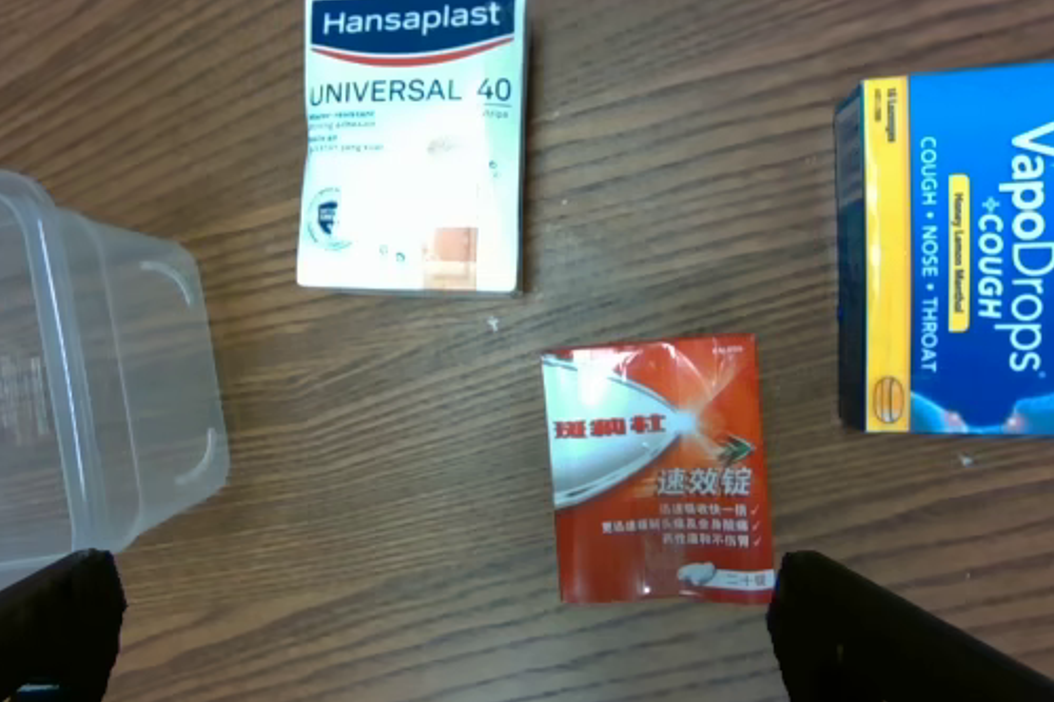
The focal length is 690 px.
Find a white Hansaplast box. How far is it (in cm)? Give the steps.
Location: (416, 47)
Edges: (307, 130), (520, 136)
Size in pixels = √((520 − 307)² + (136 − 130)²) = 213 px
Actual size ≈ 7.5 cm
Distance from the camera = focal length × actual size / size in pixels = 690 × 7.5 / 213 = 24.3 cm
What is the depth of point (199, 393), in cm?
27.7
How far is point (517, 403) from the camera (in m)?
0.268
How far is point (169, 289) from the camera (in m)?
0.266
